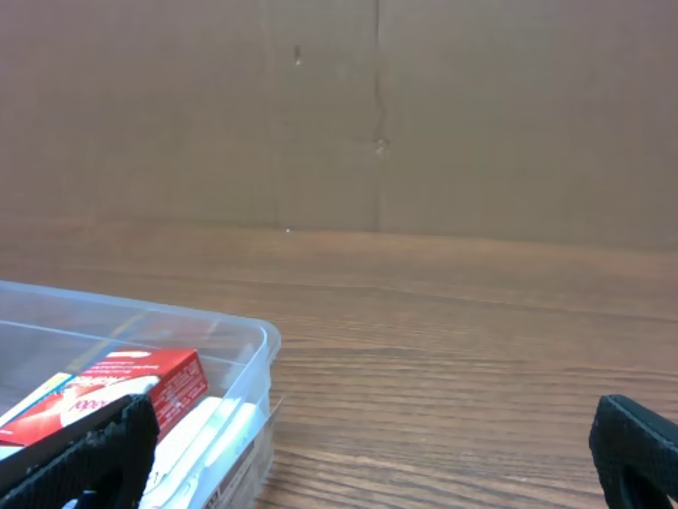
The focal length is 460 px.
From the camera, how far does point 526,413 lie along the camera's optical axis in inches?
13.02

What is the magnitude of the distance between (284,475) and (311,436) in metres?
0.035

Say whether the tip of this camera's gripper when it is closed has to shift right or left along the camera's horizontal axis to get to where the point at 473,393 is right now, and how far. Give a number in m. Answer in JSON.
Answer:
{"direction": "right", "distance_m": 0.100}

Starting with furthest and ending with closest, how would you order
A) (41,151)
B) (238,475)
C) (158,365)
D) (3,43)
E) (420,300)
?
1. (41,151)
2. (3,43)
3. (420,300)
4. (158,365)
5. (238,475)

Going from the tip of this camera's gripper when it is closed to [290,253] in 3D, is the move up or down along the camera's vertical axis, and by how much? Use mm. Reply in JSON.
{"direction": "up", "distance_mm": 36}

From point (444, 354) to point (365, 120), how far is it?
0.324 meters

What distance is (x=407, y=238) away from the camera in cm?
62.2

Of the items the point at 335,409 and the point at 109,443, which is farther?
the point at 335,409

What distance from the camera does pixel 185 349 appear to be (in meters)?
0.297

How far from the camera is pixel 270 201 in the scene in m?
0.665

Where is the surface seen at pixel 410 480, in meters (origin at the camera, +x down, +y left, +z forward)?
(0.143, -0.046, 0.288)

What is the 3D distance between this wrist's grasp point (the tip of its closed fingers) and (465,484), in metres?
0.230

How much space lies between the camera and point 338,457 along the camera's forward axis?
1.007 ft

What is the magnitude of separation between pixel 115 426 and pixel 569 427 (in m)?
0.323

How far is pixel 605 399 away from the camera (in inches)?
3.48

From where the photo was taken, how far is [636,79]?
492 mm

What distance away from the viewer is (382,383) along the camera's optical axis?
370mm

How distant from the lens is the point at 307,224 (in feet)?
2.189

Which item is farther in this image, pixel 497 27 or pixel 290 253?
pixel 290 253

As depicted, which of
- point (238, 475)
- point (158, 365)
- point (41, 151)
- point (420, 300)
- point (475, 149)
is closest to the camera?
point (238, 475)

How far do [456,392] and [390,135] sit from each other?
0.349 m

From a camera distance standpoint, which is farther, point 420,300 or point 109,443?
point 420,300

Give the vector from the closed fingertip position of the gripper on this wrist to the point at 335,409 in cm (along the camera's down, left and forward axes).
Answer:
(8.2, 0.8, 25.2)

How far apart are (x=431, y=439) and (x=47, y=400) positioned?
240 millimetres

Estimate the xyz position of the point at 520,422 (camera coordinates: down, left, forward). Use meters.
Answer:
(0.122, -0.132, 0.324)

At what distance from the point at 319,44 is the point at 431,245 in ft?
0.940

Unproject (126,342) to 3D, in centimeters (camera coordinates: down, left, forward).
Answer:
(6.1, 14.7, 32.7)
